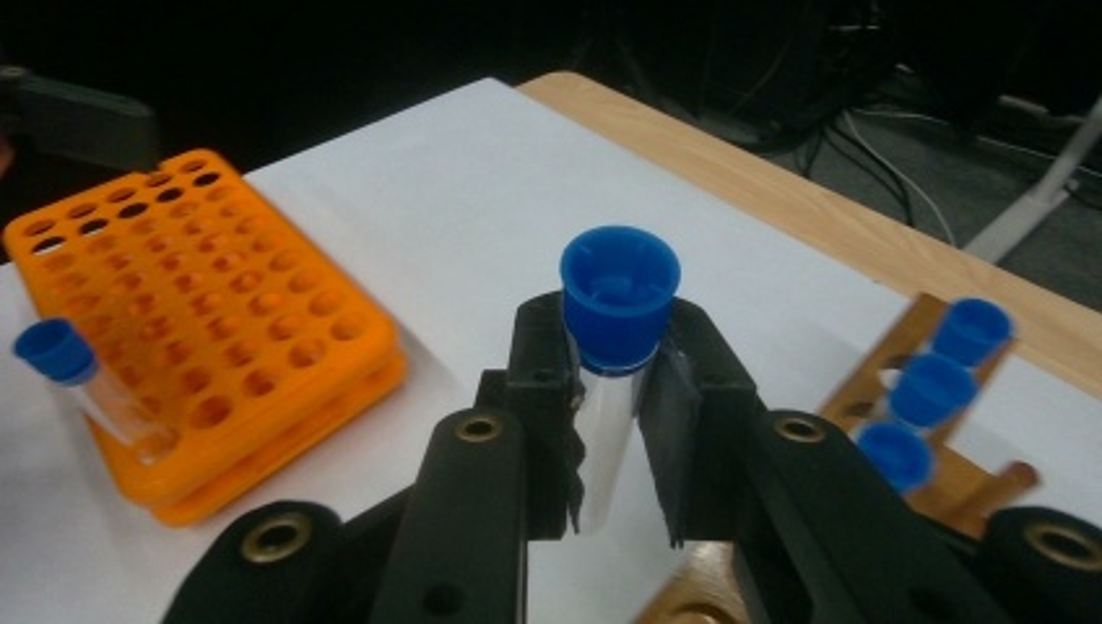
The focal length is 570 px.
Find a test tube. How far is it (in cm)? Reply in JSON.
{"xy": [55, 349], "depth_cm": 17.5}
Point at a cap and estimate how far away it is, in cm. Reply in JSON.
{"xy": [973, 331], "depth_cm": 15.8}
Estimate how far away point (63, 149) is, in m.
0.20
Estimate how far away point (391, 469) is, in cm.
27.1
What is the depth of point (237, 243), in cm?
31.4
